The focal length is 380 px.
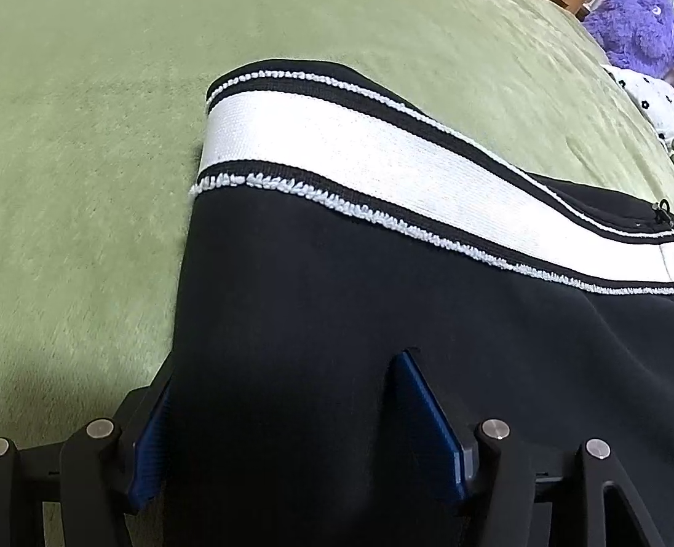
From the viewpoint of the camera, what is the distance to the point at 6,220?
0.324 ft

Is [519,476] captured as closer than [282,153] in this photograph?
Yes

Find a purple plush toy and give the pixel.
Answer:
[636,27]

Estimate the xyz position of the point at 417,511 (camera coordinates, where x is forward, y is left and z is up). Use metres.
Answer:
(0.099, -0.027, -0.074)

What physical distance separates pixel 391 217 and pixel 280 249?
0.05 metres

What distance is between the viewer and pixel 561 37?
0.62m

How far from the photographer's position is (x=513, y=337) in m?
0.15

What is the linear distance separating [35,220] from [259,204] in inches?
3.35

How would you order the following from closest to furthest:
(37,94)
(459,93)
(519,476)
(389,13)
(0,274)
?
(519,476) → (0,274) → (37,94) → (459,93) → (389,13)

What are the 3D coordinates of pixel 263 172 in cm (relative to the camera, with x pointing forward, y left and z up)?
(11.9, 2.4, 3.3)

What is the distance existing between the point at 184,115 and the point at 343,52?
0.12 metres

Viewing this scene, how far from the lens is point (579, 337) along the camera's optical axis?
0.552 feet

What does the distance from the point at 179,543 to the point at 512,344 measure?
0.14m

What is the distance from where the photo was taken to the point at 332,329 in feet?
0.37

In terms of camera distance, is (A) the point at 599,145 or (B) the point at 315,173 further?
(A) the point at 599,145

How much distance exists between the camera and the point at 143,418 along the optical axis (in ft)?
0.25

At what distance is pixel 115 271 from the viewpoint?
0.11 metres

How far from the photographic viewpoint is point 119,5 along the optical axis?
0.17 meters
